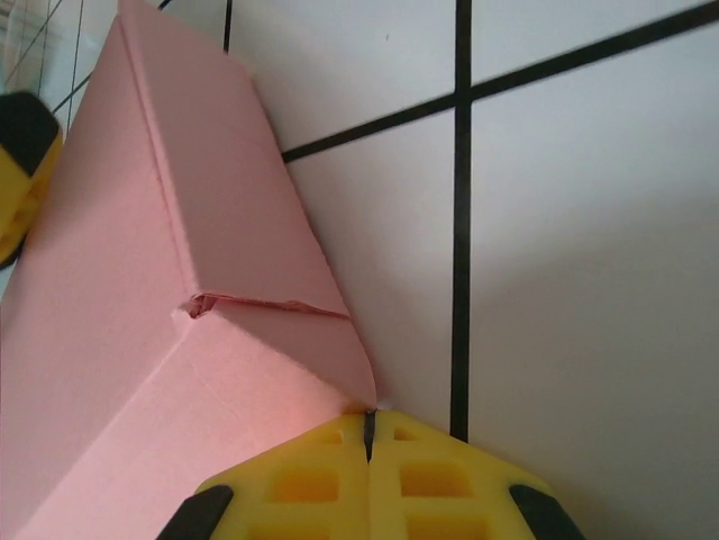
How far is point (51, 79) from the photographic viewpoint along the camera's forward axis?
0.35m

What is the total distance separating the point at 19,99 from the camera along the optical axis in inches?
5.74

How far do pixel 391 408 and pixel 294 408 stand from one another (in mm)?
23

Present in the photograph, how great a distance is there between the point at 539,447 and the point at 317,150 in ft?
0.30

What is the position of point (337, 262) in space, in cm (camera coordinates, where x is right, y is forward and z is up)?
(-0.6, 11.4, 0.3)

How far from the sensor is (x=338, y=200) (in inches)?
4.58

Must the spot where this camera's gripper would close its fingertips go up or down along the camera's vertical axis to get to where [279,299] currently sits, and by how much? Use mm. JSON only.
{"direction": "up", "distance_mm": 30}

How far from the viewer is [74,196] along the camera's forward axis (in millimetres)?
126

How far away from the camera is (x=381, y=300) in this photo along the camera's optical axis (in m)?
0.10

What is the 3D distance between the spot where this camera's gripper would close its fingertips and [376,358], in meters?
0.02

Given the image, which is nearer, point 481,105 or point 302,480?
point 302,480

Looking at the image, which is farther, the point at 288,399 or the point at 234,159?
the point at 234,159

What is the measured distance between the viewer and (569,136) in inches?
3.10

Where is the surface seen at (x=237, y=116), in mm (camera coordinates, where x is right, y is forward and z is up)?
(-34, 123, 44)

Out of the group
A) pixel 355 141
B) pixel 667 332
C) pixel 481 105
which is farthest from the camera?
pixel 355 141

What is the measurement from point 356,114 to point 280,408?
0.246 feet

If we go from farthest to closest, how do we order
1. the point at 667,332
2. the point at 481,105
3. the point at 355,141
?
1. the point at 355,141
2. the point at 481,105
3. the point at 667,332

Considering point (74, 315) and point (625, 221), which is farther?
point (74, 315)

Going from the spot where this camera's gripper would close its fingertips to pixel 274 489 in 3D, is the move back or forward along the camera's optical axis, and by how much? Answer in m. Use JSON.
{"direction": "back", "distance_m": 0.027}

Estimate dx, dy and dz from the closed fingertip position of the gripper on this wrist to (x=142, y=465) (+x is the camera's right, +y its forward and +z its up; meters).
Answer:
(-0.049, 0.002, -0.007)

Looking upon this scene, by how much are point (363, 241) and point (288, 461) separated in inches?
2.19

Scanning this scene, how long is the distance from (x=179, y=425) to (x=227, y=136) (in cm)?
7.0

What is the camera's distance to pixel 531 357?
3.11 inches

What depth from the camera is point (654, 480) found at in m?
0.07

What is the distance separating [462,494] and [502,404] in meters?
0.02

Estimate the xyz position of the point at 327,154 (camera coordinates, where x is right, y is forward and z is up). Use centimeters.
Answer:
(-0.9, 12.1, 3.3)

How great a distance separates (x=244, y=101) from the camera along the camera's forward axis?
0.435 feet
